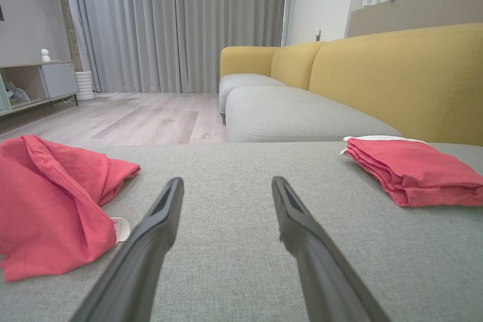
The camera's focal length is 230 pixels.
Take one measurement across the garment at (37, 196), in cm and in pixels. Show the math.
True span: about 15.2 cm
Opposite edges: (16, 280), (52, 142)
Span in pixels = sqrt((52 - 16)^2 + (280 - 142)^2) = 143 px
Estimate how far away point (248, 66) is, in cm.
269.4
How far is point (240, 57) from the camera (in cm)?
266.9
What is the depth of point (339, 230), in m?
0.25
